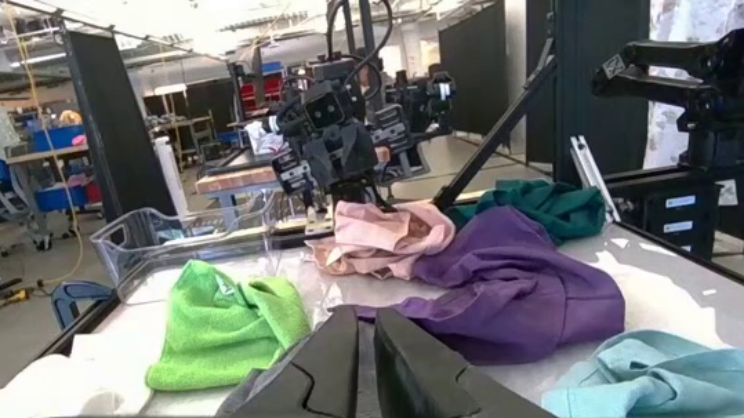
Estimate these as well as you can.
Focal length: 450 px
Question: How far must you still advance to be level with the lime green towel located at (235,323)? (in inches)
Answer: 12.4

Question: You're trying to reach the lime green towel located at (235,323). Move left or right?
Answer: left

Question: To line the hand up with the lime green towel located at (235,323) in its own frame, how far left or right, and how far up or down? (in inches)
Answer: 4.3 to the left, 6.8 down

